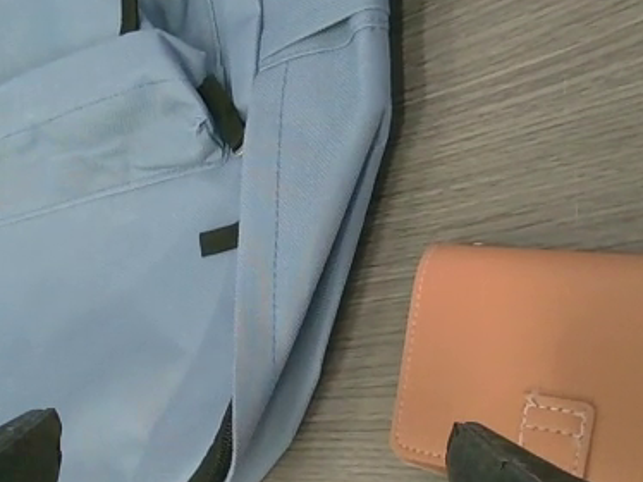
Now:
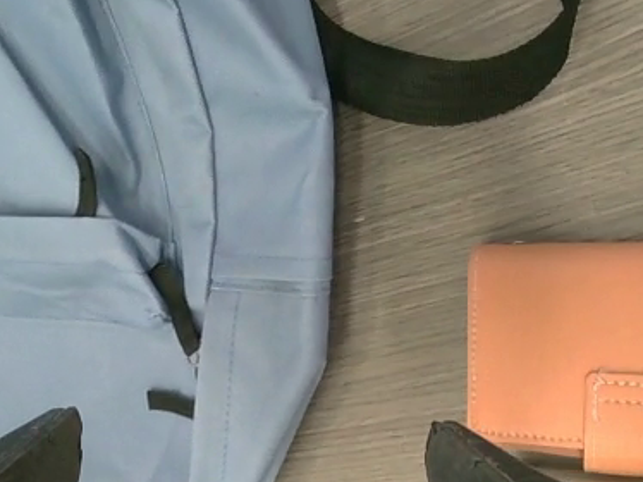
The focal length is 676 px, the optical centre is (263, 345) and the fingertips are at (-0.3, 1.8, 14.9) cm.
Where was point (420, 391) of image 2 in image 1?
[369, 393]
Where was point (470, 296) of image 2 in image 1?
[414, 296]
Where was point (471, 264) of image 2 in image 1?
[423, 261]
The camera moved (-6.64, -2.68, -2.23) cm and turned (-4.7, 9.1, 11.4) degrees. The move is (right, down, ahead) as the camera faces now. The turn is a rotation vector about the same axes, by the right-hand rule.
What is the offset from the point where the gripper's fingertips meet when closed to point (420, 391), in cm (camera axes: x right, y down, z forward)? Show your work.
Match in image 1: (369, 393)
Lens distortion: small
Corrected for the turn = (369, 393) rotated by (4.7, -9.1, -11.4) degrees = (263, 326)
Parallax in x = 263 − 420 = -157 px
Pixels from centre = 263 − 263 = 0 px
Depth = (focal length × move right − pixels from centre × move ahead) / parallax = (676 × (-6.64) − 0 × (-2.23)) / (-157) = (-4488.64 − 0) / (-157) = -4488.64 / (-157) = 28.6 cm
Right of the camera = (x − centre x) × depth / focal length = (420 − 263) × 28.6 / 676 = 6.6 cm
Down from the camera = (y − centre y) × depth / focal length = (391 − 345) × 28.6 / 676 = 1.9 cm
Offset = (right, down, depth) − fingertips = (6.6, 1.9, 28.6) − (-0.3, 1.8, 14.9) = (6.9, 0.1, 13.7) cm
Between the fingers? no
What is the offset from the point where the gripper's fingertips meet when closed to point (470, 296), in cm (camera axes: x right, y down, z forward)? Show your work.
Match in image 1: (414, 296)
Lens distortion: small
Corrected for the turn = (414, 296) rotated by (4.7, -9.1, -11.4) degrees = (288, 224)
Parallax in x = 288 − 470 = -182 px
Pixels from centre = 288 − 263 = 25 px
Depth = (focal length × move right − pixels from centre × move ahead) / parallax = (676 × (-6.64) − 25 × (-2.23)) / (-182) = (-4488.64 − (-55.75)) / (-182) = -4432.89 / (-182) = 24.4 cm
Right of the camera = (x − centre x) × depth / focal length = (470 − 263) × 24.4 / 676 = 7.5 cm
Down from the camera = (y − centre y) × depth / focal length = (296 − 345) × 24.4 / 676 = -1.8 cm
Offset = (right, down, depth) − fingertips = (7.5, -1.8, 24.4) − (-0.3, 1.8, 14.9) = (7.8, -3.6, 9.5) cm
Between the fingers? no
